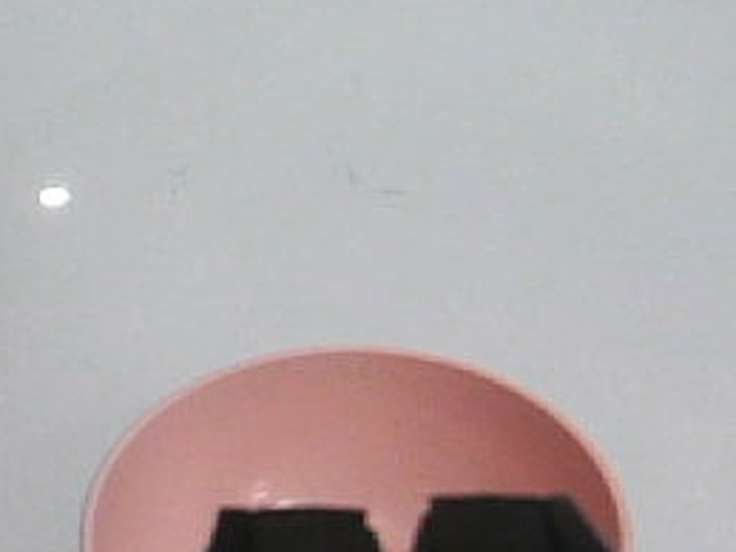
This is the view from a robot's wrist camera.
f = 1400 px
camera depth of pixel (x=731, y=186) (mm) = 604
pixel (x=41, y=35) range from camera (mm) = 713
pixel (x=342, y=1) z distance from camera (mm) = 763
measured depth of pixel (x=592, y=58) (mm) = 708
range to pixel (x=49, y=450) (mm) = 450
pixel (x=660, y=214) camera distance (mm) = 582
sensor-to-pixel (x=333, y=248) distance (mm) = 552
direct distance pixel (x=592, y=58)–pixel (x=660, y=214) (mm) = 152
